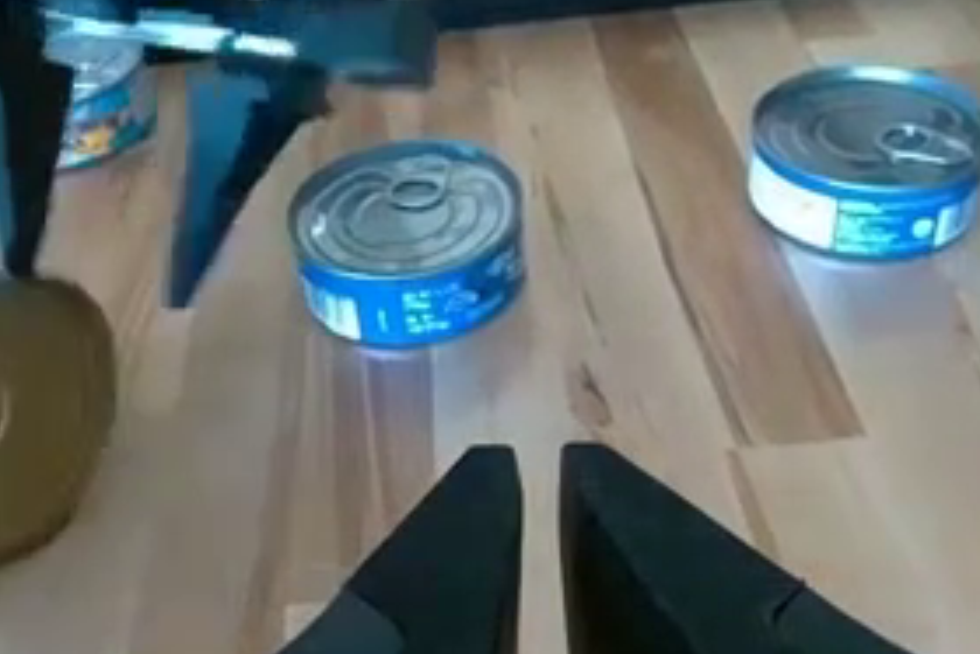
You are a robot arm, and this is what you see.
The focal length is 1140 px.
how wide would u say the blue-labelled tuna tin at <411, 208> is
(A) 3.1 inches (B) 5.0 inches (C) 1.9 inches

A

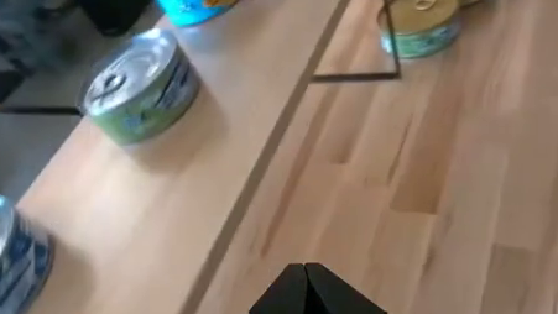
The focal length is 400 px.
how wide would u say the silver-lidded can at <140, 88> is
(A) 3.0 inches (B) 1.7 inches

A

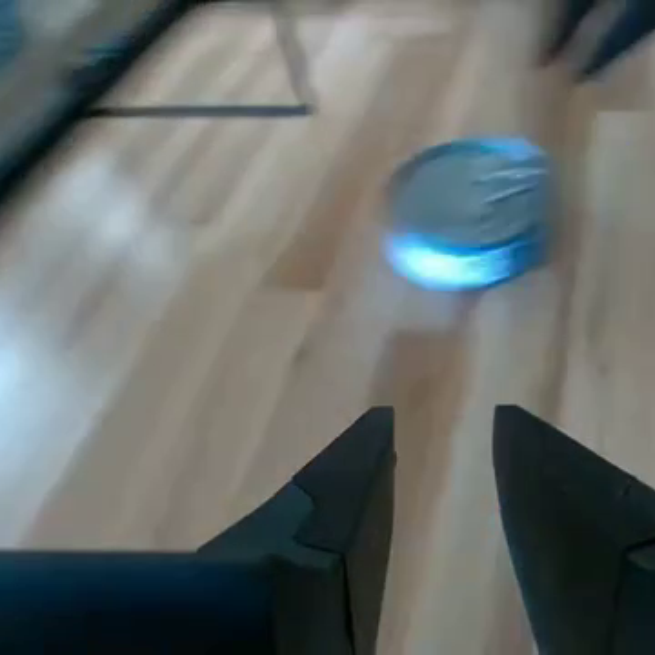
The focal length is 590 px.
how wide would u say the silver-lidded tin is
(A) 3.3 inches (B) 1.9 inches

A

